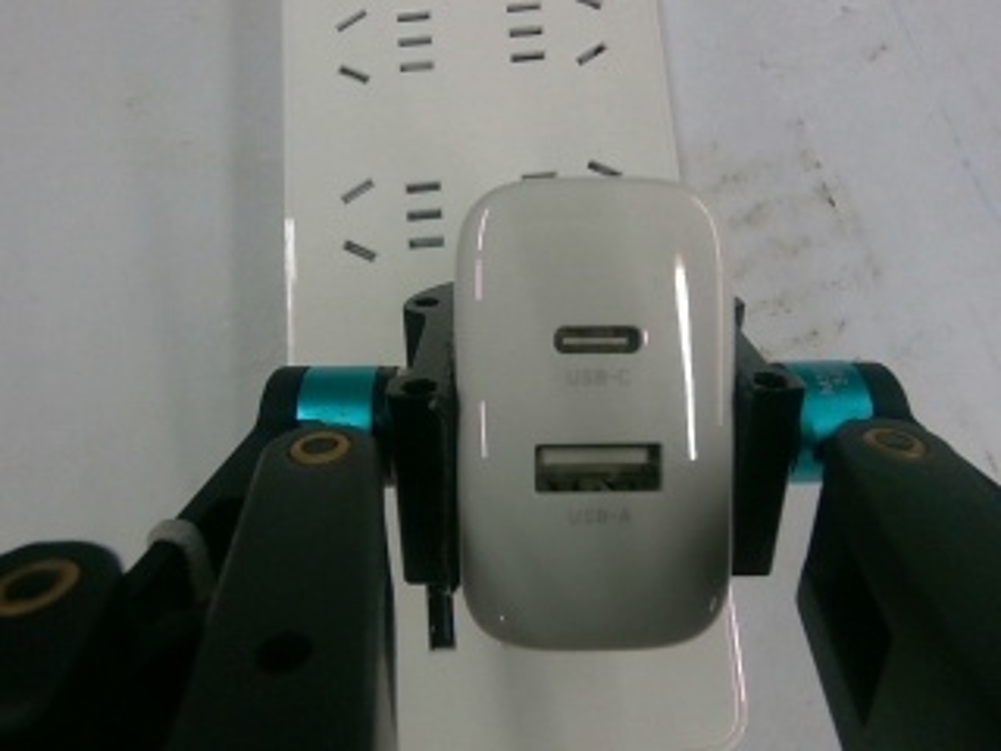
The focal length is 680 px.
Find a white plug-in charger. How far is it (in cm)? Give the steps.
Position in the image: (592, 352)
Opposite edges: (592, 179), (592, 649)
Size in the image = 649 - 179 = 470 px
Actual size ≈ 6.2 cm
Distance = focal length * actual size / size in the image = 680 * 6.2 / 470 = 9.0 cm
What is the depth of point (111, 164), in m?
0.182
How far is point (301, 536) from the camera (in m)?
0.064
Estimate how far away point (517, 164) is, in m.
0.148
